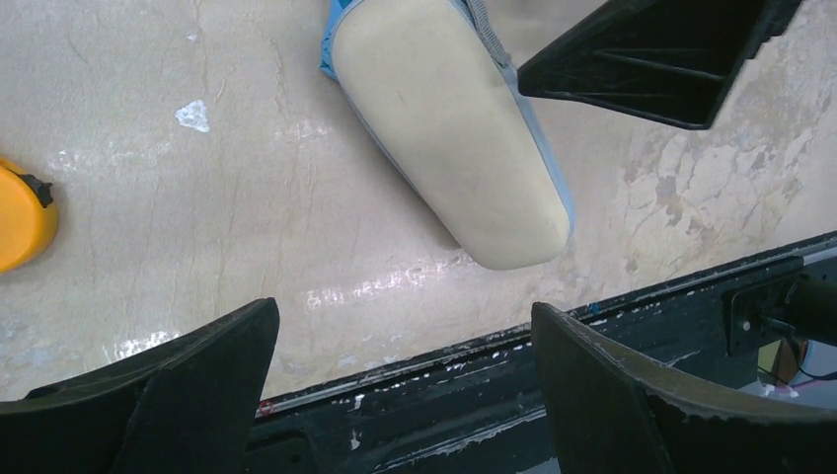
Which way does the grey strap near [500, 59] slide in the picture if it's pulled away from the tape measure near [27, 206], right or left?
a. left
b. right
b

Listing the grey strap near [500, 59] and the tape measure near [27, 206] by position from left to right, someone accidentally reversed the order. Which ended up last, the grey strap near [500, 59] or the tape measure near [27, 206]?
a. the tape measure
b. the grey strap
a

